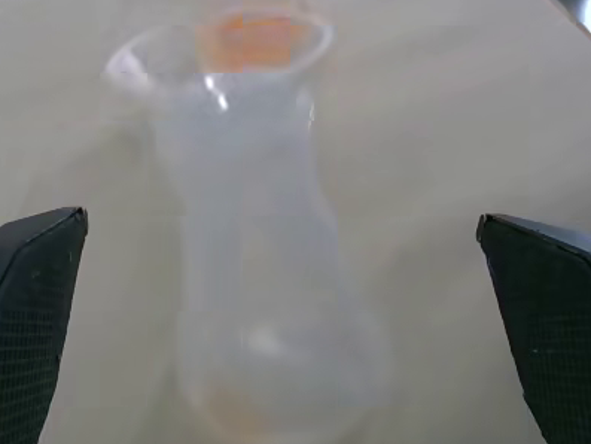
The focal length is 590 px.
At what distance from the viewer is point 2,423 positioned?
64mm

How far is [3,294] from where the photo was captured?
0.06 meters

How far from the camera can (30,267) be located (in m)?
0.07

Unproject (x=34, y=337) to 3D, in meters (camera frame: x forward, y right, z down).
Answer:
(0.073, -0.033, 0.015)

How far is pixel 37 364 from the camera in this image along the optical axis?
74 millimetres

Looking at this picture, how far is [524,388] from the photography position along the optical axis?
0.09 m

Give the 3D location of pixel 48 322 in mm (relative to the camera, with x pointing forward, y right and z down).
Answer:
(78, -34, 14)

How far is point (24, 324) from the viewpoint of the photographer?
0.07m

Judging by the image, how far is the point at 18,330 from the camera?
0.07 m

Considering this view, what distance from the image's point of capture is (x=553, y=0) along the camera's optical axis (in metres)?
0.46

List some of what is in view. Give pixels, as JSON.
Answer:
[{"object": "bottle", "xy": [265, 298]}]
